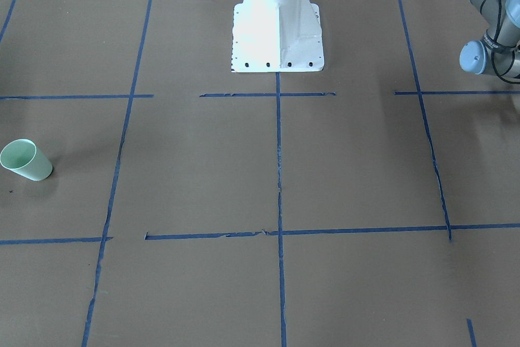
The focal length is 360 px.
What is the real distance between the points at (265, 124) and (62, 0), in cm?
78.2
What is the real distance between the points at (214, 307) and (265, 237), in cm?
18.5
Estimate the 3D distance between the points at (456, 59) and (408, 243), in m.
0.61
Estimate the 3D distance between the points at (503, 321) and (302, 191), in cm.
53.0
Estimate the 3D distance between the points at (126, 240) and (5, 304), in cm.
26.1
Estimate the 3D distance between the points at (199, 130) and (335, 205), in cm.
40.4
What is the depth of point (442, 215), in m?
0.88
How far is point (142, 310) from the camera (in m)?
0.75
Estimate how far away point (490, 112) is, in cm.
100.8
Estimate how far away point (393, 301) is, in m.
0.78
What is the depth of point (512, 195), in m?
0.90
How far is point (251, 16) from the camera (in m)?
0.99
